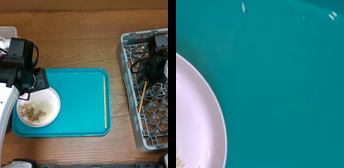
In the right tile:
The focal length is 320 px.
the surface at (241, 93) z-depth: 288mm
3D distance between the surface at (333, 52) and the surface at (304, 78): 34mm
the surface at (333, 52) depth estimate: 314mm
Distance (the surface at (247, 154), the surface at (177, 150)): 66mm
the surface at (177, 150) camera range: 265mm
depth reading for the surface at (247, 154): 295mm
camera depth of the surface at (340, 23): 314mm
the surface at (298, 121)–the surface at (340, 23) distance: 93mm
